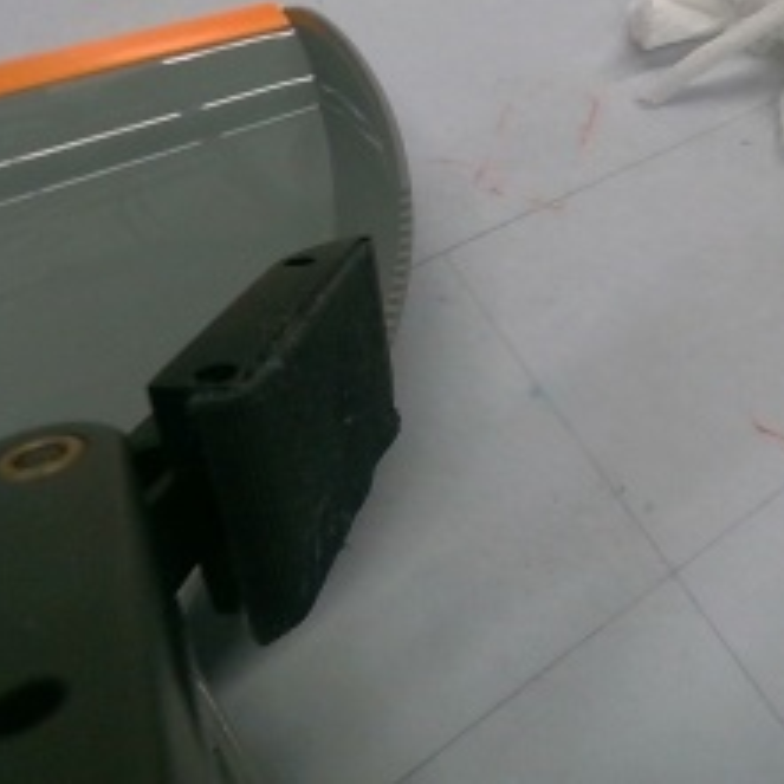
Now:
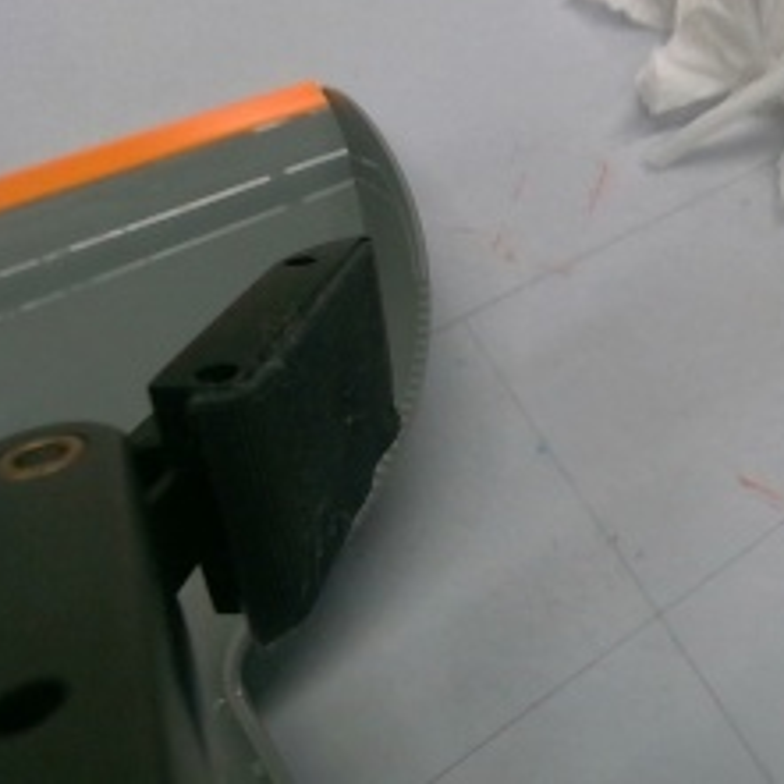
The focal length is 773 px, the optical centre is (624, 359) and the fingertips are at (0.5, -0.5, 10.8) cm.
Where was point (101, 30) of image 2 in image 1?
out of view
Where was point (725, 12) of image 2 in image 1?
out of view
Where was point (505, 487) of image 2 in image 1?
[495, 434]
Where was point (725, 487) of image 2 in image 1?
[739, 434]
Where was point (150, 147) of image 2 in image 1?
[81, 62]
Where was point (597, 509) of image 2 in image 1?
[600, 457]
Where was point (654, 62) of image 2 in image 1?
out of view
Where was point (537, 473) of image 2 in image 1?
[531, 418]
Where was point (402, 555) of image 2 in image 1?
[379, 508]
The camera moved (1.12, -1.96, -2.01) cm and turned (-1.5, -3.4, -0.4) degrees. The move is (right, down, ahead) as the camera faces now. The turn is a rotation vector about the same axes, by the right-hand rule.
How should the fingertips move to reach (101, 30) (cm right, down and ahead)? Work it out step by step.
In image 1: out of view, so can't triangulate
Depth by eye ≈ 22.7 cm
Right of the camera ≈ -15.6 cm
Down from the camera ≈ -9.8 cm
Offset = (right, down, depth) - fingertips = (-15.6, -9.8, 22.7) - (0.5, -0.5, 10.8) = (-16.1, -9.3, 11.9) cm
Would closing now pinch that exact spot? no
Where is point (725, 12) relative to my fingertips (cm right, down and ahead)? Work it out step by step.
In image 1: out of view, so can't triangulate
Depth by eye ≈ 23.6 cm
Right of the camera = (x - centre x) · depth / focal length = (725 - 624) · 23.6 / 773 = 3.1 cm
Down from the camera = (y - centre y) · depth / focal length = (12 - 359) · 23.6 / 773 = -10.6 cm
Offset = (right, down, depth) - fingertips = (3.1, -10.6, 23.6) - (0.5, -0.5, 10.8) = (2.6, -10.1, 12.8) cm
Would closing now pinch that exact spot? no
